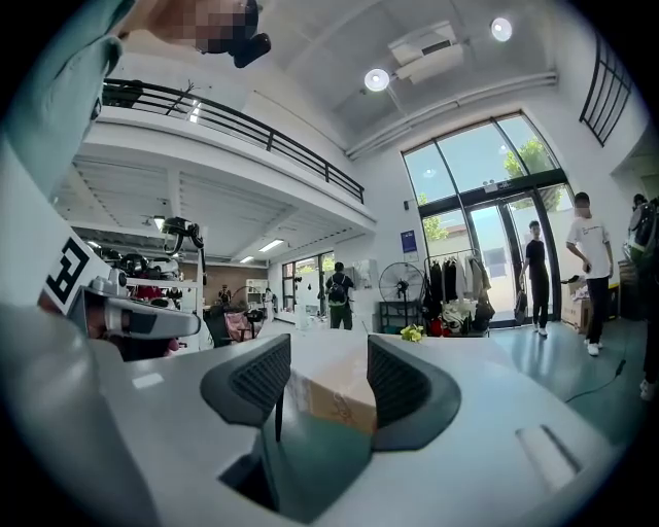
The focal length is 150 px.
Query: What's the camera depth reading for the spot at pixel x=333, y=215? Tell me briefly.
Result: I'd estimate 2.68 meters.
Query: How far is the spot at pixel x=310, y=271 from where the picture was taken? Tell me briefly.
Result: About 5.40 meters.
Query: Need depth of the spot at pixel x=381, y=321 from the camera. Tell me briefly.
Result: Looks like 3.06 meters.
